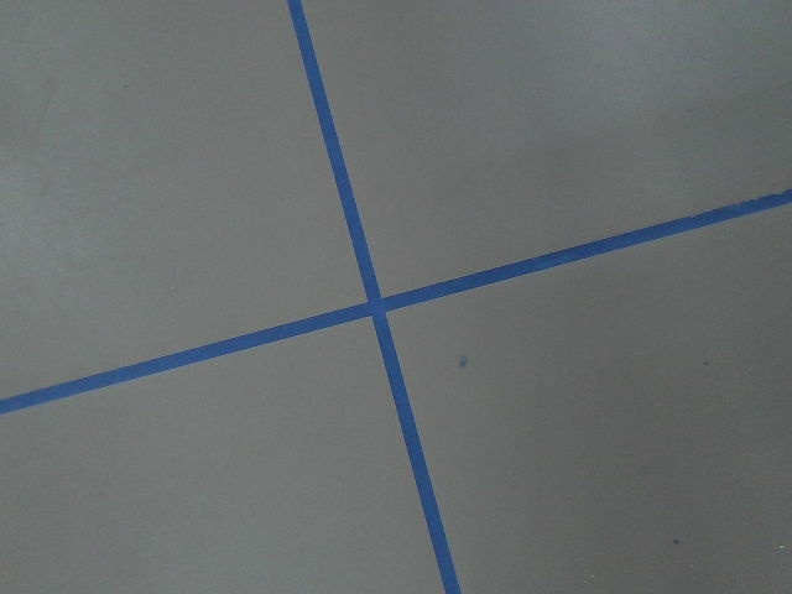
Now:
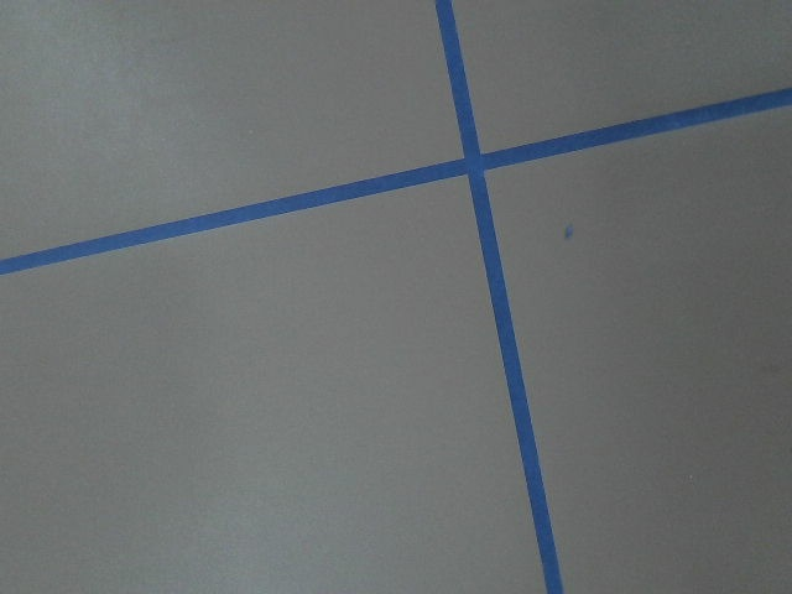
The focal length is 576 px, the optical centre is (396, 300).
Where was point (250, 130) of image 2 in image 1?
[171, 286]
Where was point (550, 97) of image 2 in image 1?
[436, 247]
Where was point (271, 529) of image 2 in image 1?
out of view
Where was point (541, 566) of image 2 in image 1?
out of view
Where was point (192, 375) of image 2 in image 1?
[116, 525]
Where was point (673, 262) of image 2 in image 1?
[554, 382]
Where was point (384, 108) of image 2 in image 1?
[294, 262]
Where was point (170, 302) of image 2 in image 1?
[93, 453]
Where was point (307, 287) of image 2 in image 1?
[229, 429]
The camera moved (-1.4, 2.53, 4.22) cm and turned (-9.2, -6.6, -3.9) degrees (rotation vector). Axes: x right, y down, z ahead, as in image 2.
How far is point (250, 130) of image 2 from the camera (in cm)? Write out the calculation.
In image 1: (171, 286)
Lens distortion: small
With the camera's turn undone = (171, 286) rotated by (9.2, 6.6, 3.9) degrees = (246, 182)
Shift in y = 182 - 130 = 52 px
Pixels from centre = 182 - 300 = -118 px
Depth = (focal length · move down - pixels from centre · move ahead) / shift = (576 · 2.53 - (-118) · 4.22) / 52 = (1457.28 - (-497.96)) / 52 = 1955.24 / 52 = 37.6 cm
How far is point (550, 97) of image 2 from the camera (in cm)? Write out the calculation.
In image 1: (436, 247)
Lens distortion: small
With the camera's turn undone = (436, 247) rotated by (9.2, 6.6, 3.9) degrees = (513, 155)
Shift in y = 155 - 97 = 58 px
Pixels from centre = 155 - 300 = -145 px
Depth = (focal length · move down - pixels from centre · move ahead) / shift = (576 · 2.53 - (-145) · 4.22) / 58 = (1457.28 - (-611.9)) / 58 = 2069.18 / 58 = 35.7 cm
